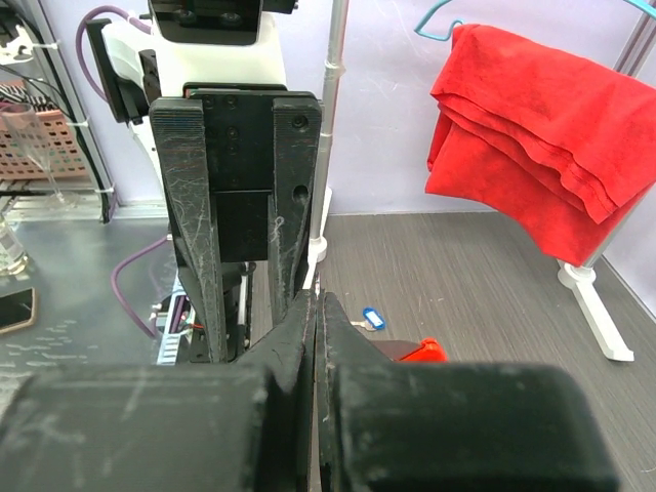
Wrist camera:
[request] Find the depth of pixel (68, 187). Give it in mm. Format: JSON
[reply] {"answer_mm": 879}
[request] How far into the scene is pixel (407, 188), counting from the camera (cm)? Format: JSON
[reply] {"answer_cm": 91.0}
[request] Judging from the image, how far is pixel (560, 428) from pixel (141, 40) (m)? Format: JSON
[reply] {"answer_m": 0.446}
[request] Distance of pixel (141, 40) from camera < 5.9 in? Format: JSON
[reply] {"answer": false}
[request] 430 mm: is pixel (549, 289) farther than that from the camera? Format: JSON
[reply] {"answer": true}
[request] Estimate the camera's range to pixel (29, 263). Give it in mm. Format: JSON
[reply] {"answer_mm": 734}
